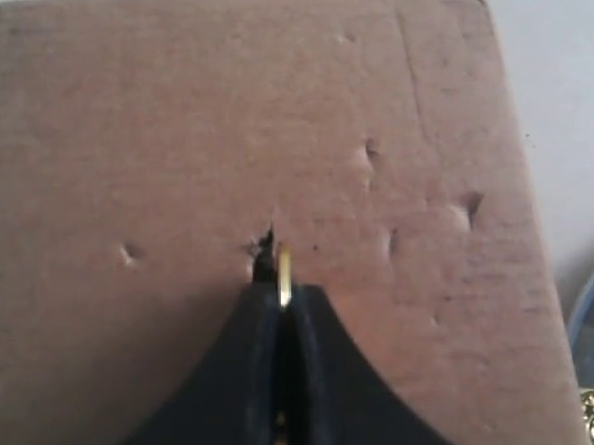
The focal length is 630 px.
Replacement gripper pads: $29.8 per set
**Ranking the spot at (585, 294) and the brown cardboard box @ (132, 139) by distance from the camera, which comes out farther?**
the spot at (585, 294)

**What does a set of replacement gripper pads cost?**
$29.8 per set

**closest to cam between the spot at (467, 264) and the spot at (320, 299)?**
the spot at (320, 299)

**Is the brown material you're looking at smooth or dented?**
It is dented, with several small nicks and marks on it.

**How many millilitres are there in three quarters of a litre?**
There are 750 millilitres in three quarters of a litre.

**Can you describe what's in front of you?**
A brown, cardboard-like surface fills most of my view, with a pale area beyond its right edge. A dark, blurry shape comes in from the bottom, with a thin gold-coloured strip near its tip. At the right edge there is part of a bluish-grey object and something small and gold.

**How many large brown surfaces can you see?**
I can see one large brown surface.

